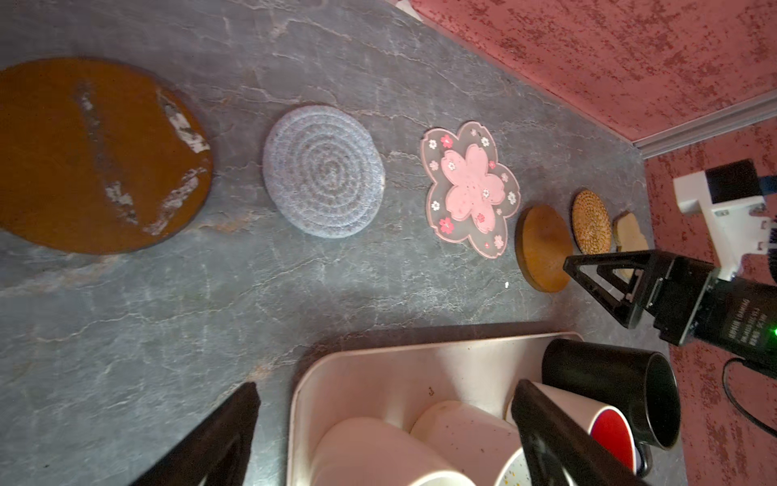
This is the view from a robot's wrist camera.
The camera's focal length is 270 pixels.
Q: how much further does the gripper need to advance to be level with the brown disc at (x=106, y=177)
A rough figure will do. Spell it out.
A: nine centimetres
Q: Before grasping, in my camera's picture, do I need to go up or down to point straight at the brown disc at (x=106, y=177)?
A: up
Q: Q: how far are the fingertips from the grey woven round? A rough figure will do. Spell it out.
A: seventeen centimetres
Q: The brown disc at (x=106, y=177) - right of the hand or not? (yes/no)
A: no
